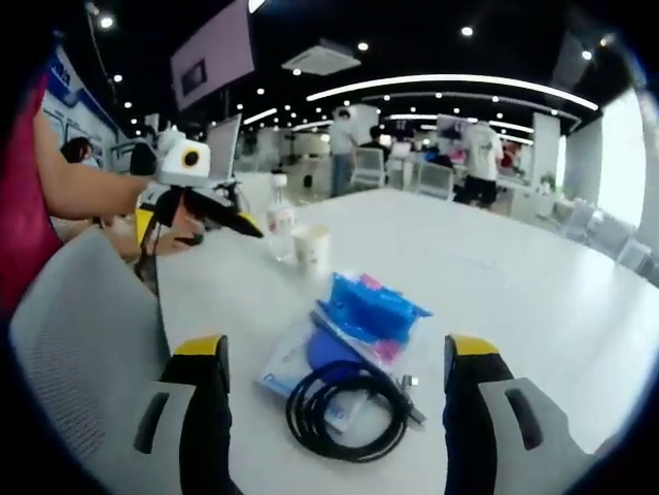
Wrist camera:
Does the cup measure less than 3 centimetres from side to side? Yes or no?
No.
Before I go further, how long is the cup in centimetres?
9.2 centimetres.
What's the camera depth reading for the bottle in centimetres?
41.8 centimetres.
